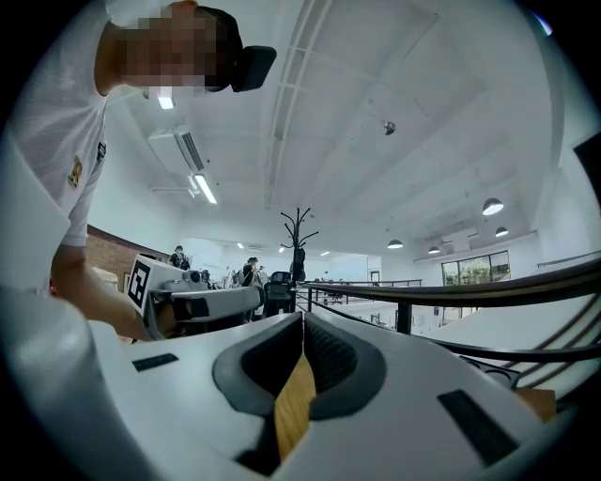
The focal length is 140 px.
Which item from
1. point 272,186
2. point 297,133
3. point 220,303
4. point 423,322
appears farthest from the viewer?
point 423,322

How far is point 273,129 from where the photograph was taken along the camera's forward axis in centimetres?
227.0

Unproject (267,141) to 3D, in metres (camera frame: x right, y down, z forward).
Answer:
(-0.736, -2.152, 2.540)

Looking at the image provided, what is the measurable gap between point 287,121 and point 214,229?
4.507m

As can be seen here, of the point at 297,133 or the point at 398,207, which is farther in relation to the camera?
the point at 398,207

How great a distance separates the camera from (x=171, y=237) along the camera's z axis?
158.31 inches

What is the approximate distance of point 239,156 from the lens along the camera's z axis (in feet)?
9.948

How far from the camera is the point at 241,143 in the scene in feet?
8.774

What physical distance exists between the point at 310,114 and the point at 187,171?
9.269 feet

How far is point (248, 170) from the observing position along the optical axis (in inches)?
138.73

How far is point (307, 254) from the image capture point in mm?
5972

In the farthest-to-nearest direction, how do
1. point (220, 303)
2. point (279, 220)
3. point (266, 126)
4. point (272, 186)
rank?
point (279, 220), point (272, 186), point (266, 126), point (220, 303)

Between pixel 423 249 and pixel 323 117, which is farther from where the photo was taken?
pixel 423 249

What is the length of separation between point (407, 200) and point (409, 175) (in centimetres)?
133.5

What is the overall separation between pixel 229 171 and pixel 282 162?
4.945ft

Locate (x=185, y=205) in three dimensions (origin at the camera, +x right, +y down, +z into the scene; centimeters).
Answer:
(-460.1, -155.6, 457.5)

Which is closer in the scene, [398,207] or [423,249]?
[398,207]

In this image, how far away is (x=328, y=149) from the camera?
10.106 ft

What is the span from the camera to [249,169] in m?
3.490

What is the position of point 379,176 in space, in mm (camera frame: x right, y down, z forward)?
(2309, -2055, 3720)

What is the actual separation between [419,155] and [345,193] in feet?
8.392

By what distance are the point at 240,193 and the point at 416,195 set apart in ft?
20.334

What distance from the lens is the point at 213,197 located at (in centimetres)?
355.6
